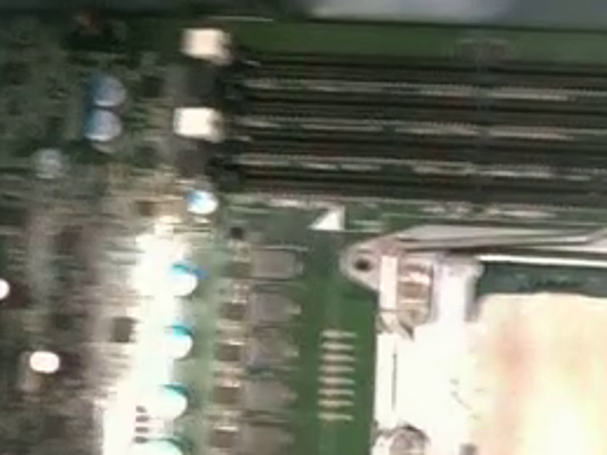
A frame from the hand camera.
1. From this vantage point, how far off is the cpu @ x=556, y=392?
roughly 21.7 cm
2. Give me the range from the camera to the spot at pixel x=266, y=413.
roughly 23.0 cm
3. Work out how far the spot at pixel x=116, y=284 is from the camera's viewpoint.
roughly 23.9 cm
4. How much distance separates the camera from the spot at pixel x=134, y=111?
roughly 24.6 cm
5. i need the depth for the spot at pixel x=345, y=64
roughly 24.2 cm
